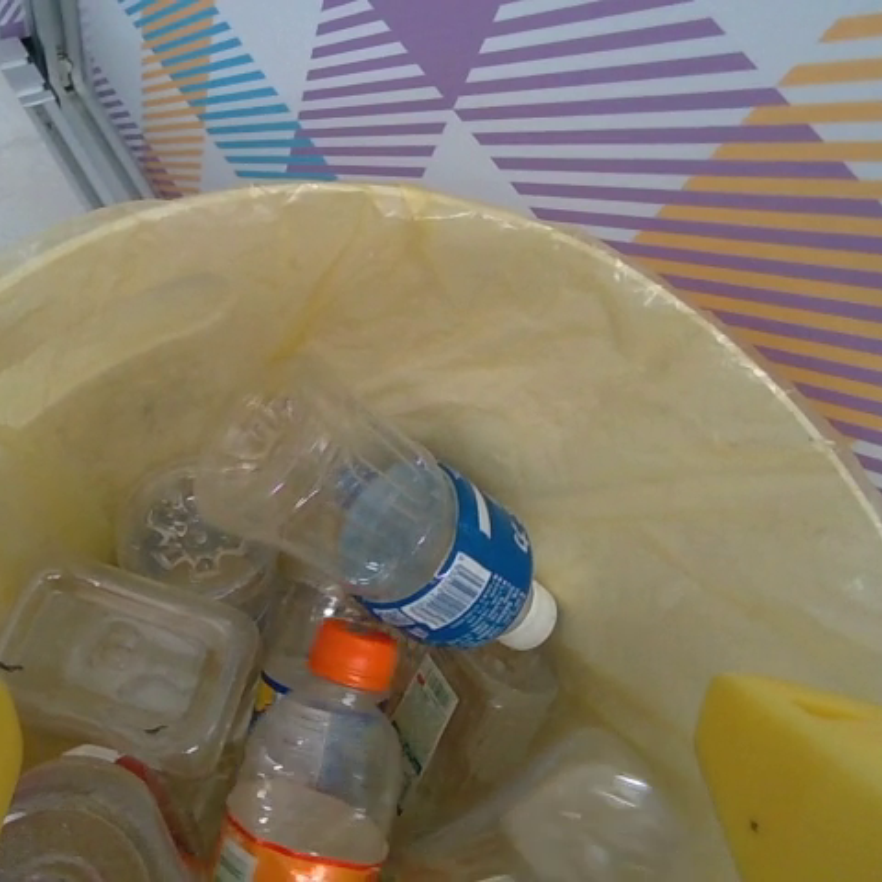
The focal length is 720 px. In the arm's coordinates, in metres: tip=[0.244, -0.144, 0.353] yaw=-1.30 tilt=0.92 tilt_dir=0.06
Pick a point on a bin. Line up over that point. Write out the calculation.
Bin: at (713, 537)
Going straight down, the gripper lands at: (230, 750)
Offset right in the image ≈ 0.140 m
Offset up in the image ≈ 0.059 m
Image right, in the arm's axes = (cos(yaw), sin(yaw)) = (cos(-1.30), sin(-1.30)) = (0.267, -0.964)
Image up, in the arm's axes = (-sin(yaw), cos(yaw)) = (0.964, 0.267)
Move = offset right * image right + offset up * image up = 0.140 * (0.267, -0.964) + 0.059 * (0.964, 0.267) = (0.094, -0.119) m
Target = tip + move = (0.244, -0.144) + (0.094, -0.119) = (0.338, -0.263) m
Length of the move = sqrt(0.094^2 + (-0.119)^2) = 0.152 m
Lined up before moving (within 0.02 m)? 0.152 >= 0.02, so no
